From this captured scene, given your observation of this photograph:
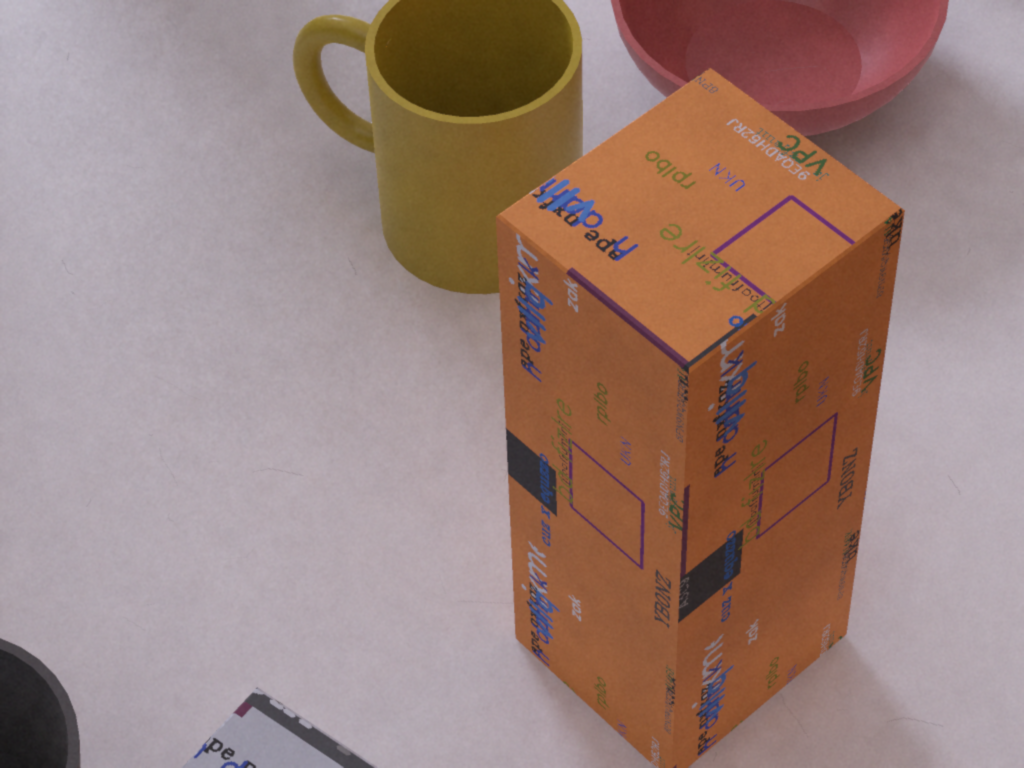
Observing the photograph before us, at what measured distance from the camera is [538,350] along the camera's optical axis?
698 millimetres

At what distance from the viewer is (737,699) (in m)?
0.795

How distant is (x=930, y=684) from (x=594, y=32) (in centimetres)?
30.6

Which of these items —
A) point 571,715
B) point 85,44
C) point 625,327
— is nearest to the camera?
point 625,327

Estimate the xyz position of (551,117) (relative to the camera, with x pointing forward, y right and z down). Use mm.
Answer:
(864, 13, -87)

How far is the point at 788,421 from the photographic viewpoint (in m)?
0.699

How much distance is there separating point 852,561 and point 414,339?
0.625ft

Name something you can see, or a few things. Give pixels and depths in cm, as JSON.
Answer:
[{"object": "mug", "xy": [447, 155], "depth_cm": 86.5}]

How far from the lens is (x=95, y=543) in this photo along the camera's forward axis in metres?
0.858

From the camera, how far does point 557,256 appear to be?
663 mm

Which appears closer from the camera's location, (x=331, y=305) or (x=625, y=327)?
(x=625, y=327)

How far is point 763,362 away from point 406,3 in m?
0.276

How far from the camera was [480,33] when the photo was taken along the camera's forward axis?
0.915m

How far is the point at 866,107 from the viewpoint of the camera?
3.029 feet

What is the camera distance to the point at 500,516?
0.861m

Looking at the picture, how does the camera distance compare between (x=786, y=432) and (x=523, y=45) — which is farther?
(x=523, y=45)

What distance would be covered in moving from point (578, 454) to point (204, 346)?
0.758ft

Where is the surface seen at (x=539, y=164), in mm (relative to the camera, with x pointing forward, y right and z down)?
(877, 9, -73)
